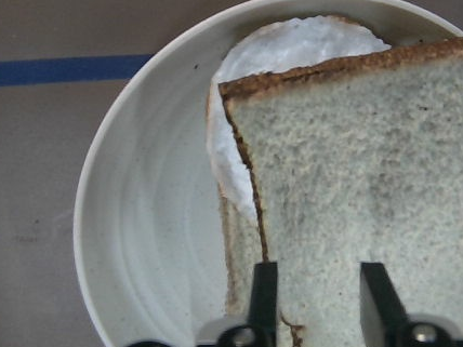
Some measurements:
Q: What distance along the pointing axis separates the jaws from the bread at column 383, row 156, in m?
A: ~0.028 m.
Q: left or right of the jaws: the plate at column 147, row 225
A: Left.
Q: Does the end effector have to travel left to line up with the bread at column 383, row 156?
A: Nope.
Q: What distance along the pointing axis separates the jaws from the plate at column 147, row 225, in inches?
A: ~2.2 in.
